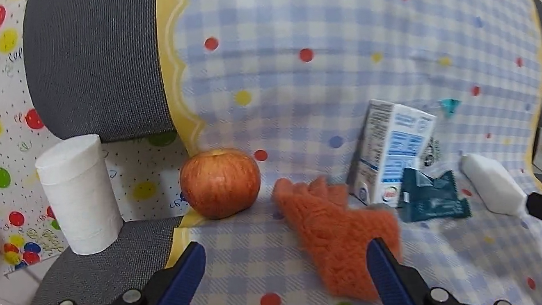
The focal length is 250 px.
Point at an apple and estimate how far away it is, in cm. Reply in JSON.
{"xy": [220, 182], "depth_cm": 22.6}
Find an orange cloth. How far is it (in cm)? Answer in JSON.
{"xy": [335, 232], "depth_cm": 18.4}
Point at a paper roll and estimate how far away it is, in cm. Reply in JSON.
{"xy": [76, 194], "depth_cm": 16.8}
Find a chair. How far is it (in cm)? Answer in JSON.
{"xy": [92, 39], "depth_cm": 15.8}
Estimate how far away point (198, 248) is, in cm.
10.4
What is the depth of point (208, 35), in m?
0.18
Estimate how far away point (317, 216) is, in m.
0.19
